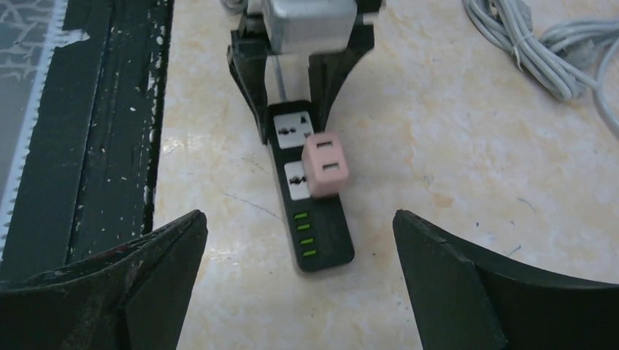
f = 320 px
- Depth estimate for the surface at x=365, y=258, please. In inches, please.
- ~11.3 inches
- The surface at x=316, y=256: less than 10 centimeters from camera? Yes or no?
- no
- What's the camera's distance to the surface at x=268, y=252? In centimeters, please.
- ~28.4 centimeters
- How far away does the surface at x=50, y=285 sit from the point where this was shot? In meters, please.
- ~0.067 meters
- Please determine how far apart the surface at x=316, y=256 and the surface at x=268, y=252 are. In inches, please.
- ~1.9 inches
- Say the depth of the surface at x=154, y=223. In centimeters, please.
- ~29.0 centimeters
